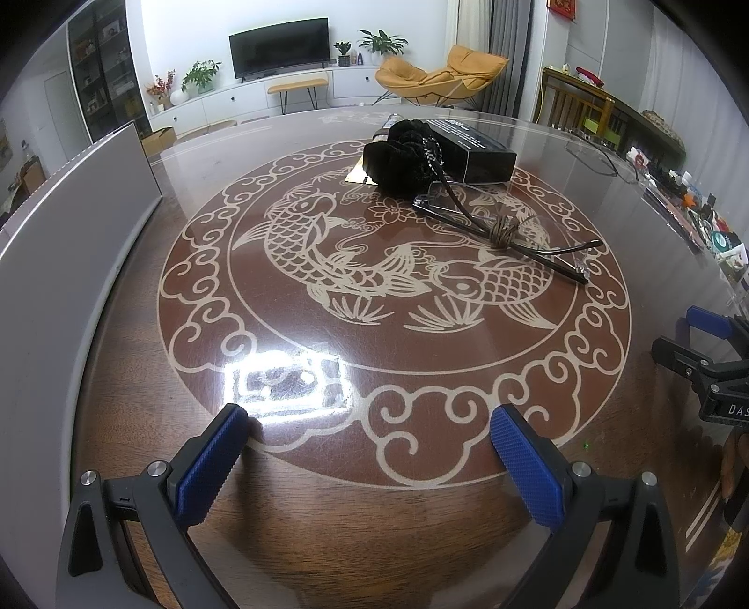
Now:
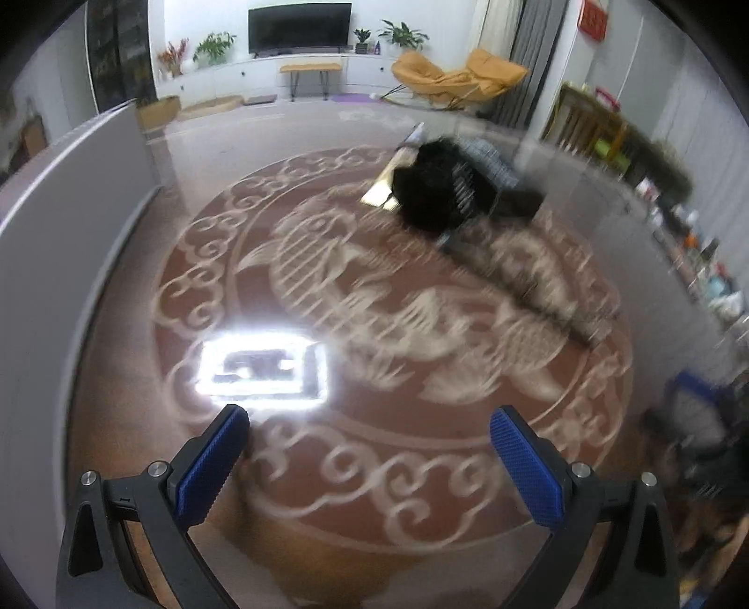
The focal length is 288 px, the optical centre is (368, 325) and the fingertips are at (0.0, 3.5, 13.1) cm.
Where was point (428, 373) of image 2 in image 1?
[409, 309]
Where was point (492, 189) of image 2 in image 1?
[463, 157]
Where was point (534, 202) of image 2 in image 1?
[506, 166]
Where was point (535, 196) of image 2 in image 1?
[504, 159]
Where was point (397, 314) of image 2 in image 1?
[376, 264]
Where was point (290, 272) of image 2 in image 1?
[279, 244]
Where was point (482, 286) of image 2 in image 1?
[459, 237]
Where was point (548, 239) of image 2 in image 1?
[527, 198]
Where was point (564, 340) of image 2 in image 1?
[551, 278]
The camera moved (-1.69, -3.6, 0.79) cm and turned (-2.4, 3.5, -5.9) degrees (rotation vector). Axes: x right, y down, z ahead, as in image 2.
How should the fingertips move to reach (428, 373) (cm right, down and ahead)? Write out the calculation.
Match in image 1: (409, 309)
Lens distortion: small
With the camera's turn undone = (409, 309) rotated by (2.4, -3.5, 5.9) degrees = (393, 300)
Shift in y = 300 − 373 = -73 px
Pixels from centre = 300 − 325 = -25 px
Depth = (focal length × move down − pixels from centre × move ahead) / shift = (288 × (-3.6) − (-25) × 0.79) / (-73) = (-1036.8 − (-19.75)) / (-73) = -1017.05 / (-73) = 13.9 cm
Right of the camera = (x − centre x) × depth / focal length = (428 − 368) × 13.9 / 288 = 2.9 cm
Down from the camera = (y − centre y) × depth / focal length = (373 − 325) × 13.9 / 288 = 2.3 cm
From the fingertips = (right, down, depth) − fingertips = (2.9, 2.3, 13.9) − (0.0, 3.5, 13.1) = (2.9, -1.2, 0.8) cm
Is that point where the fingertips would close? maybe
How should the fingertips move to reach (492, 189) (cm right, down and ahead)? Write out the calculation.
Match in image 1: (463, 157)
Lens distortion: too large to triangulate
Estimated depth ≈ 19.1 cm
Right of the camera ≈ 9.7 cm
Down from the camera ≈ -10.7 cm
From the fingertips = (right, down, depth) − fingertips = (9.7, -10.7, 19.1) − (0.0, 3.5, 13.1) = (9.7, -14.2, 6.0) cm
Is that point where the fingertips would close? no
